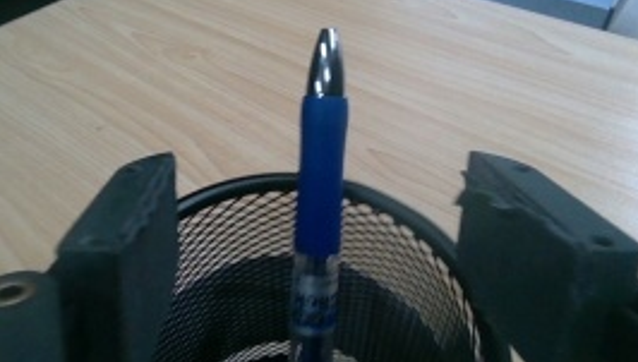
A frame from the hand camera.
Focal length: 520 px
### how far apart the spot at (605,336) and the spot at (111,121)
Options: 16.0 cm | 29.7 cm
29.7 cm

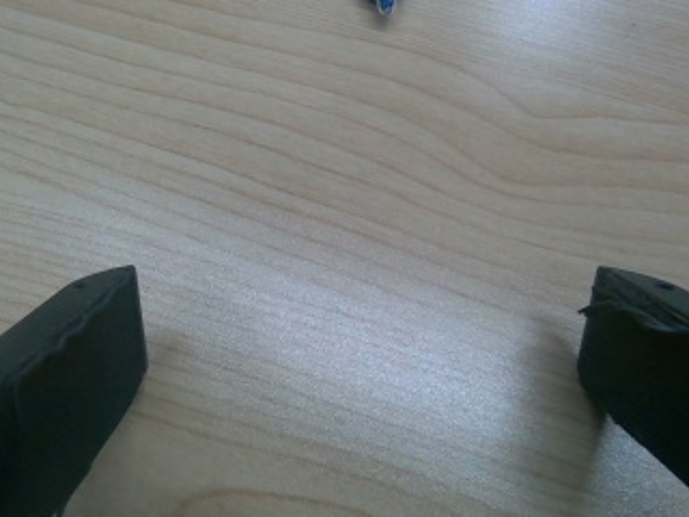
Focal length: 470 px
### how far apart the spot at (670,145) and the spot at (91,26)
Options: 17.4 cm | 8.4 cm | 36.0 cm
17.4 cm

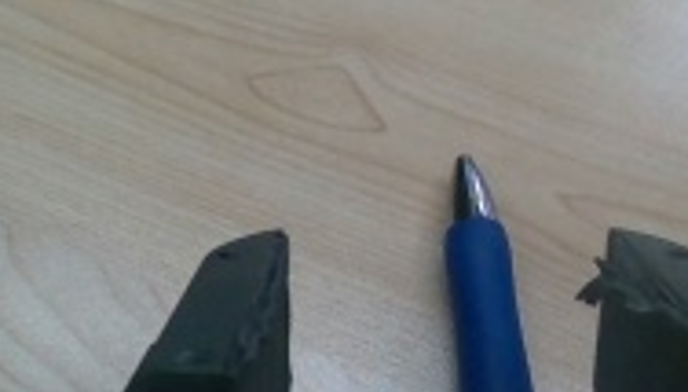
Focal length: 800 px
### how far apart the spot at (400,174) and the spot at (532,305)
Options: 3.7 cm | 1.8 cm
3.7 cm

